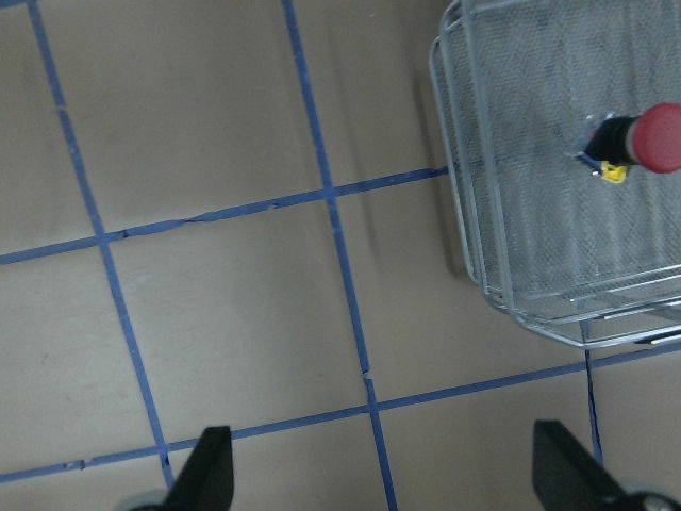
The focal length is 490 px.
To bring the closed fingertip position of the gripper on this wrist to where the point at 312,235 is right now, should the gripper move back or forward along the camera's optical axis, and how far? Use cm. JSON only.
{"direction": "forward", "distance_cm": 34.6}

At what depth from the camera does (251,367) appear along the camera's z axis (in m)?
0.53

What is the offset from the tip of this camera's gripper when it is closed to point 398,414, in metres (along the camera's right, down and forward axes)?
(0.046, 0.119, 0.384)

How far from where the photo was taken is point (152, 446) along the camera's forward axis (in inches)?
21.43

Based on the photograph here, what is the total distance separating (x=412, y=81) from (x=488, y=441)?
39.6 centimetres

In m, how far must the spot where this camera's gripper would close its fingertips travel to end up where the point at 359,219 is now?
0.36

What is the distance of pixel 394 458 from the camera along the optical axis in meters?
0.55

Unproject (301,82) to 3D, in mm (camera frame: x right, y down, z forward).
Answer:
(-44, -165, 479)

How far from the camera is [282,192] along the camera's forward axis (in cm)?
49.7

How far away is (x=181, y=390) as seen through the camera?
0.53 m

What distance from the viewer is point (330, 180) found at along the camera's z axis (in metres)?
0.50

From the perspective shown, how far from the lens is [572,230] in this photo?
19.51 inches

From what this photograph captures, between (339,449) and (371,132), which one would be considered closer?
(371,132)

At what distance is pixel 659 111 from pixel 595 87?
0.762 feet

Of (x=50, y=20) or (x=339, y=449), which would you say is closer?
(x=50, y=20)

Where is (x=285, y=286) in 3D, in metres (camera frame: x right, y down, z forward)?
(-0.064, 0.036, 0.515)

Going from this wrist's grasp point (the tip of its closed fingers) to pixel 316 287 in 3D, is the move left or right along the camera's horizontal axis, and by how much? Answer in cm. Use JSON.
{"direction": "left", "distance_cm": 4.3}

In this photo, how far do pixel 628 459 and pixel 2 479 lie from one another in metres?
0.71

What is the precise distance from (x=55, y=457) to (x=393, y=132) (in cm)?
51.0

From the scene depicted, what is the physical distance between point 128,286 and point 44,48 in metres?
0.24

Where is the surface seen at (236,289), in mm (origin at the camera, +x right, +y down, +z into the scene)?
(-115, 38, 514)

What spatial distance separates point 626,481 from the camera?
1.830 ft

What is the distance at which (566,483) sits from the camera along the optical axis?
123mm

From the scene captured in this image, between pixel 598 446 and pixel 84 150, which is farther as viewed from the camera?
pixel 598 446

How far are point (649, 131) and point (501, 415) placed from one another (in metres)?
0.37
